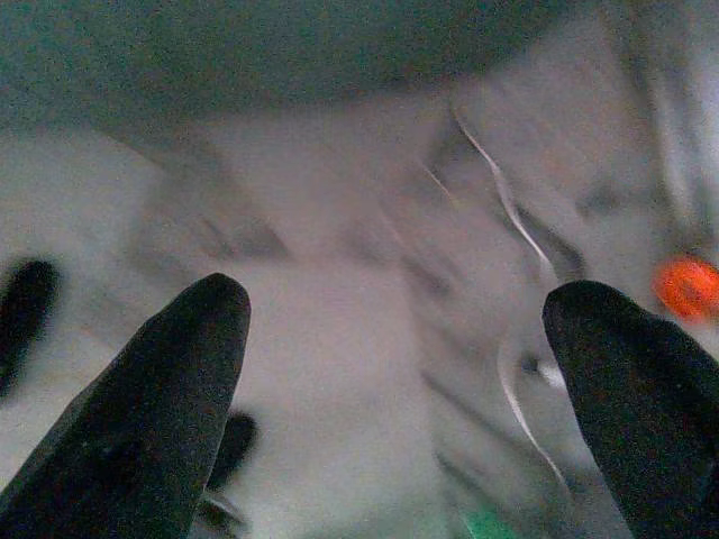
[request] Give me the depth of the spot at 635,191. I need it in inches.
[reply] Roughly 33.5 in
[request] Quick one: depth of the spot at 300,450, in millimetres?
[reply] Roughly 659 mm
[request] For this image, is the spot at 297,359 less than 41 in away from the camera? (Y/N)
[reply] Y
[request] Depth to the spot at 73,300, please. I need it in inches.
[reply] Roughly 24.2 in
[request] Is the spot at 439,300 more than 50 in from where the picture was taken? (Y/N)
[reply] N
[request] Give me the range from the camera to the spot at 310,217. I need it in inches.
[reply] Roughly 26.8 in
